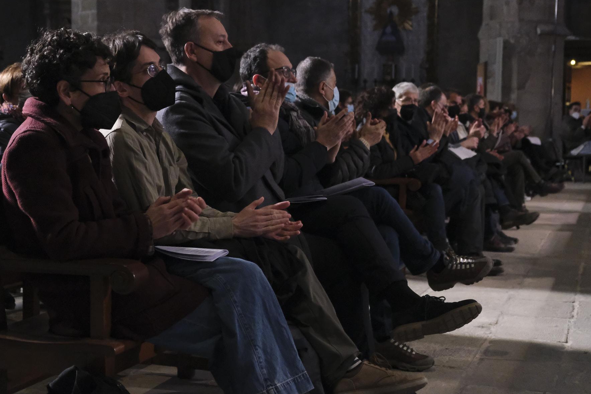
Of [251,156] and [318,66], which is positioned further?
[318,66]

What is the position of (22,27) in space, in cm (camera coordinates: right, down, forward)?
(-656, -406, 1835)

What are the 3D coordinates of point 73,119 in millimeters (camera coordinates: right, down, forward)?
(-682, -237, 2352)

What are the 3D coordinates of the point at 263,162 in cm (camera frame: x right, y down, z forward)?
(-12, -13, 297)

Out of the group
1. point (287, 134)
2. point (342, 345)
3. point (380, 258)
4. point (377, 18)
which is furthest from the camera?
point (377, 18)

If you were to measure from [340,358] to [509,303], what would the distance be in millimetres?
2395

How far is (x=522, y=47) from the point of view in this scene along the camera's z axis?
13.3m

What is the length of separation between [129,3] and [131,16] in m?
0.15

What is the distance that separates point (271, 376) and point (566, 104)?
15.7 metres

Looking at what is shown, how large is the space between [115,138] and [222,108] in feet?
2.39

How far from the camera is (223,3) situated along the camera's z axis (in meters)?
15.0

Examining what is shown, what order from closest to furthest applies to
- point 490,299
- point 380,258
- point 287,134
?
point 380,258, point 287,134, point 490,299

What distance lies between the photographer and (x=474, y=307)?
3137mm

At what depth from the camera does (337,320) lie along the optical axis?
2.57 meters

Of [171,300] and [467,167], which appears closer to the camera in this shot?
[171,300]

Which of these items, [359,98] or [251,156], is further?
[359,98]

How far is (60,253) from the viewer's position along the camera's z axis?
2.14 meters

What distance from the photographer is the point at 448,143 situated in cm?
566

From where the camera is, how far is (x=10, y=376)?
2.54 metres

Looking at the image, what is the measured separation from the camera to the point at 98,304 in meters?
2.16

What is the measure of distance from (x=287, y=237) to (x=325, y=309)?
0.31 meters

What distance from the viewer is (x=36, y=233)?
219cm

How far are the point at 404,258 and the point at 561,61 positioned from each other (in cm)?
1122
